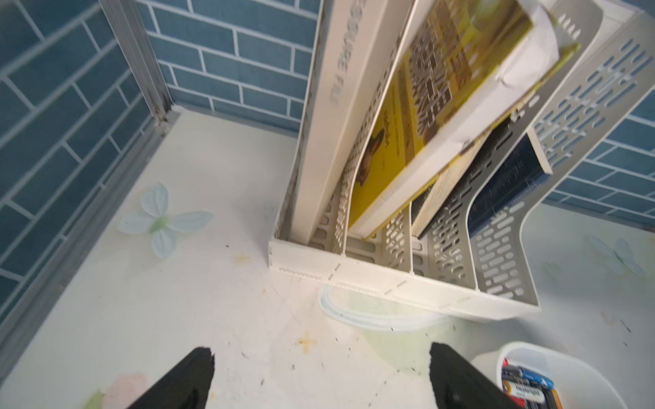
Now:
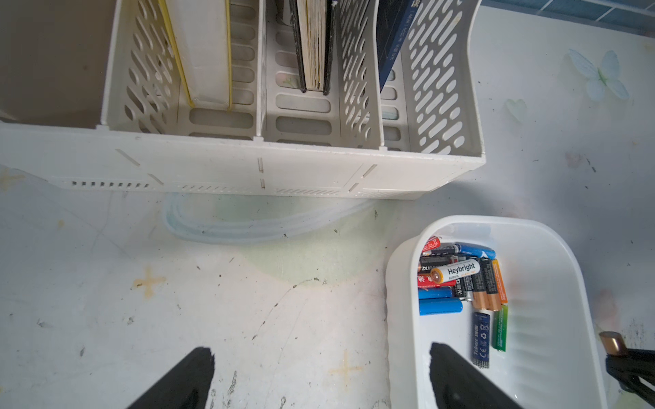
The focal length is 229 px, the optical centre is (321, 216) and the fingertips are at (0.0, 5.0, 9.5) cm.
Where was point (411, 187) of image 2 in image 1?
[485, 315]
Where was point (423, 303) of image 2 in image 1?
out of view
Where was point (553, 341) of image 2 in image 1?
out of view
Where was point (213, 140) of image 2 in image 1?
[387, 268]
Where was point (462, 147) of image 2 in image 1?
[522, 295]
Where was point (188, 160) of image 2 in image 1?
[366, 273]
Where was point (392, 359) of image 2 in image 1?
out of view
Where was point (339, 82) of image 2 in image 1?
[430, 234]
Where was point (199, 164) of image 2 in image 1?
[368, 276]
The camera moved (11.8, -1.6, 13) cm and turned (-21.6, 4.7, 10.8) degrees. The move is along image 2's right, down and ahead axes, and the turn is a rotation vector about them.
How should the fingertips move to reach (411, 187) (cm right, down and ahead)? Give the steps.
In image 1: (485, 315)
Lens distortion: small
Corrected for the turn = (485, 315) rotated by (21.6, -4.7, -10.8) degrees = (456, 194)
Shift in x = 456 - 411 = 45 px
Pixels from centre = 456 - 321 = 135 px
Depth = (focal length * move right - pixels from centre * move ahead) / shift = (229 * 11.8 - 135 * 13) / 45 = (2702.2 - 1755) / 45 = 947.2 / 45 = 21.0 cm
Right of the camera = (x - centre x) * depth / focal length = (411 - 321) * 21.0 / 229 = 8.3 cm
Down from the camera = (y - centre y) * depth / focal length = (187 - 216) * 21.0 / 229 = -2.7 cm
Offset = (right, down, depth) - fingertips = (8.3, -2.7, 21.0) - (0.0, 5.0, 9.5) = (8.3, -7.7, 11.5) cm
Is that point where the fingertips would close? no
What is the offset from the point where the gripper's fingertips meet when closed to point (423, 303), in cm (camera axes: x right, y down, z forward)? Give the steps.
In image 1: out of view, so can't triangulate
Depth by eye: about 21.8 cm
Right of the camera: about 9.7 cm
Down from the camera: about 7.7 cm
Offset = (right, down, depth) - fingertips = (9.7, 7.7, 21.8) - (0.0, 5.0, 9.5) = (9.7, 2.7, 12.3) cm
Is that point where the fingertips would close? no
